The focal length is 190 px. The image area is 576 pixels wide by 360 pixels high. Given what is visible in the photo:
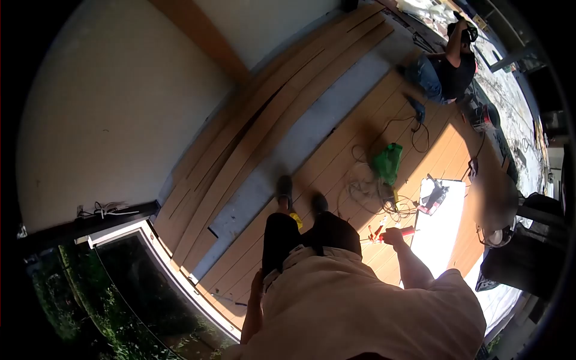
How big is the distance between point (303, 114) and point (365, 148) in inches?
22.17

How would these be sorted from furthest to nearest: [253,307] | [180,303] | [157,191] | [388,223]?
[180,303]
[157,191]
[388,223]
[253,307]

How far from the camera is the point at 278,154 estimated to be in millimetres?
1475

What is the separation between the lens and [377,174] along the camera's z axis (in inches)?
53.23

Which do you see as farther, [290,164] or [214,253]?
[214,253]

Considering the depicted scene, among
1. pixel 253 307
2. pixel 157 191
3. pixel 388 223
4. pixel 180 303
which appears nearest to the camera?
pixel 253 307

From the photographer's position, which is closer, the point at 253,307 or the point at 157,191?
the point at 253,307

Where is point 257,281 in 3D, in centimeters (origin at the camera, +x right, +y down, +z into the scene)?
(-13.5, 35.3, 60.4)

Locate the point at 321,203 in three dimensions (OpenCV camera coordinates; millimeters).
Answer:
(216, 145, 1453)

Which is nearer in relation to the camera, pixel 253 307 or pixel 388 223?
pixel 253 307

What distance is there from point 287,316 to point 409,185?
1492mm

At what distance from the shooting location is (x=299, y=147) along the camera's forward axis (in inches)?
56.15

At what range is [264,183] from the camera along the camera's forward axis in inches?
59.46

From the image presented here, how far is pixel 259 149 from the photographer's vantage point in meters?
1.498

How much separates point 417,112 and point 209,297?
110.45 inches

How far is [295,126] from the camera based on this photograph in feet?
4.689

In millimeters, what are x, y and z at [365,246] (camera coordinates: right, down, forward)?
(596, 521, 1416)

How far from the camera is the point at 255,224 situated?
158.2 centimetres

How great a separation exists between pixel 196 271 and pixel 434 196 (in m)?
2.486

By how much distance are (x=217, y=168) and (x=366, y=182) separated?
125.4 cm

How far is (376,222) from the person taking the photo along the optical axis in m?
1.393

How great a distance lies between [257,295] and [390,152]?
4.160ft

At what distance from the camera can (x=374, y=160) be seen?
1347 millimetres
